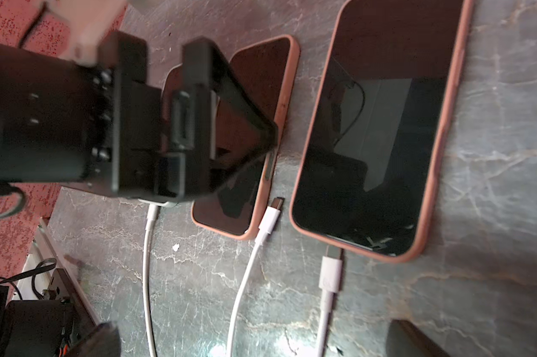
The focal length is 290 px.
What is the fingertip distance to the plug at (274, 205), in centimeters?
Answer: The fingertips are 11.1 cm from the plug at (274, 205).
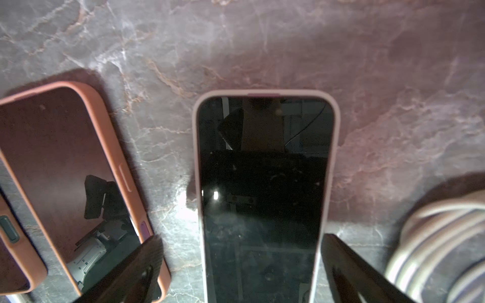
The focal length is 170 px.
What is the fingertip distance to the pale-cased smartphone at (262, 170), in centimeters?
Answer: The fingertips are 4.1 cm from the pale-cased smartphone at (262, 170).
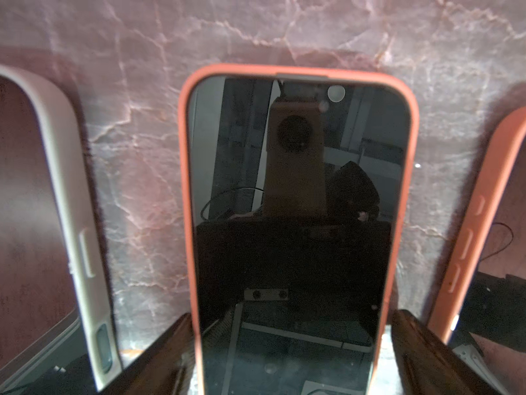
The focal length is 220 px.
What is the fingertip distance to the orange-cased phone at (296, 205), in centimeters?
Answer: The fingertips are 5.0 cm from the orange-cased phone at (296, 205).
